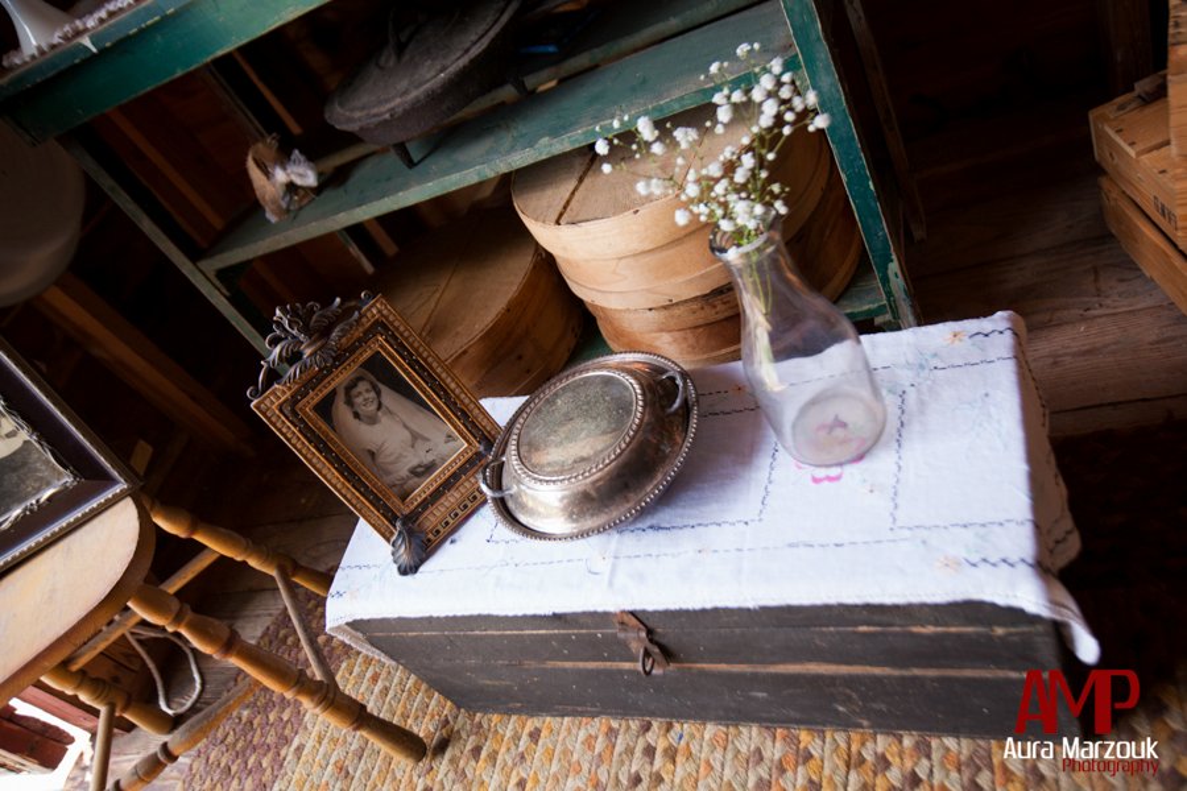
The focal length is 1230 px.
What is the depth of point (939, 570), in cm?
96.2
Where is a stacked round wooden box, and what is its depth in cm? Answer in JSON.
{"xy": [670, 256], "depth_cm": 138.8}
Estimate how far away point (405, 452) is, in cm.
123.9
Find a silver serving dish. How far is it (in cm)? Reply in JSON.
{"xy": [591, 447], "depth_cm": 112.2}
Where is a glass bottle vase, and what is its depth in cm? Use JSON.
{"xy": [802, 356], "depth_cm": 107.1}
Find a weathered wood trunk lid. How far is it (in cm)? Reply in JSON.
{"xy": [743, 662], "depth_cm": 113.2}
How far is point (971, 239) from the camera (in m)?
1.634
